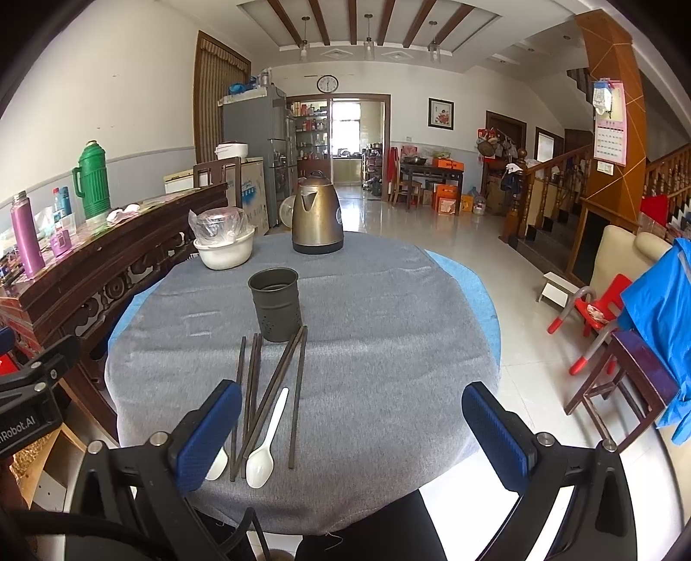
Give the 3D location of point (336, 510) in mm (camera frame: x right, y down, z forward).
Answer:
(-13, 210, 210)

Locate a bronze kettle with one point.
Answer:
[316,215]

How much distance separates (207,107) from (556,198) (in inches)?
165.13

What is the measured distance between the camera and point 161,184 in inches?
64.37

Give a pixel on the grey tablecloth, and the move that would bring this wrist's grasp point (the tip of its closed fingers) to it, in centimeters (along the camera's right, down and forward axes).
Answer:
(388, 323), offset (7.0, -0.1, 34.5)

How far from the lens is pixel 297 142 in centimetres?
403.1

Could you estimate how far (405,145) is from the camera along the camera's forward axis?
3978 mm

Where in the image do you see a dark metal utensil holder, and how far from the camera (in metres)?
[275, 303], 0.388 metres

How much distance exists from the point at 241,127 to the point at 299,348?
3125 mm

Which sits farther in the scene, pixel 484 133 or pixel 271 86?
pixel 484 133

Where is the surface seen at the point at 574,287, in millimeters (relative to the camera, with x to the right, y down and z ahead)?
(1658, -120, 1426)

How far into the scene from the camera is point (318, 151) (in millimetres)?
4143

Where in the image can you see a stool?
[621, 380]

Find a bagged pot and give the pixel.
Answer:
[222,241]

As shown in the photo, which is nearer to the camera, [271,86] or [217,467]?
[217,467]

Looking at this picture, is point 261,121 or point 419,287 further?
point 261,121

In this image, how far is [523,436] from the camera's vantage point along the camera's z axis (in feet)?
0.210

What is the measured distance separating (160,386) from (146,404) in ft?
0.134

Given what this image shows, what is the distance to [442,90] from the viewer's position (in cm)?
331.9

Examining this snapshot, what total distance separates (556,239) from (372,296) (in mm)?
2903

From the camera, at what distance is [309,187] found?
671 mm

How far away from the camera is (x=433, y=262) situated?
69.5 cm
